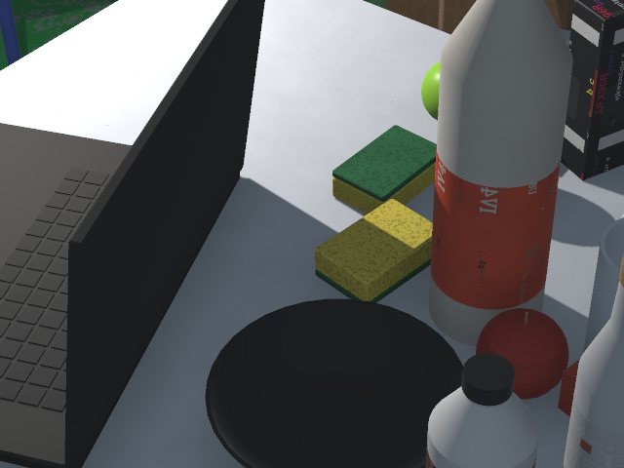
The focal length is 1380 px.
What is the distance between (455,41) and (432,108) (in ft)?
1.063

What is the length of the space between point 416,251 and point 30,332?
30.6 centimetres

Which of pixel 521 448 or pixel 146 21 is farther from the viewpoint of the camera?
pixel 146 21

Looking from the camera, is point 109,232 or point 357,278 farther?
point 357,278

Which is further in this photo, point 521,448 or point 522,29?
point 522,29

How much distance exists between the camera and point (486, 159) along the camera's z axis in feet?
3.044

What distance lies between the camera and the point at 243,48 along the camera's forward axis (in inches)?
41.75

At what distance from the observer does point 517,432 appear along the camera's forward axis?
0.809 m

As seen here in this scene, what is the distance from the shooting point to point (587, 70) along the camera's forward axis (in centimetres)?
113.0

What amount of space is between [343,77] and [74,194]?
299mm

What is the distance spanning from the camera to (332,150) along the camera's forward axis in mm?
1232

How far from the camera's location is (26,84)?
1.321 metres

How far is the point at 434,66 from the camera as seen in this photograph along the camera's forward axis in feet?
4.065

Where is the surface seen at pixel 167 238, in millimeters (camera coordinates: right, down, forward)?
(-106, 3, 1004)

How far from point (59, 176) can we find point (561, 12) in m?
1.650

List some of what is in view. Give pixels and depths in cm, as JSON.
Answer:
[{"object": "bowl", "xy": [331, 387], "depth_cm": 100.8}]

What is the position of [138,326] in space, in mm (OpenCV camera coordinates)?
(-126, 67, 1000)

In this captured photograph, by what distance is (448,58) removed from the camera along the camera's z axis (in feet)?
2.996
